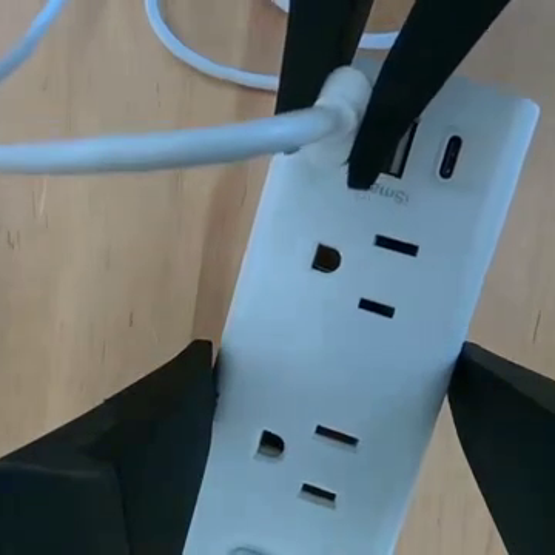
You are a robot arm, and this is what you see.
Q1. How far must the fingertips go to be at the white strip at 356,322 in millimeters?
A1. Around 17 millimetres, I'd say.

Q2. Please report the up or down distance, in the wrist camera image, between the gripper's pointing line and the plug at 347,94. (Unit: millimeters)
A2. You need 56 millimetres up.

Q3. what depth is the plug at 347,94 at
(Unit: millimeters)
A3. Around 73 millimetres.

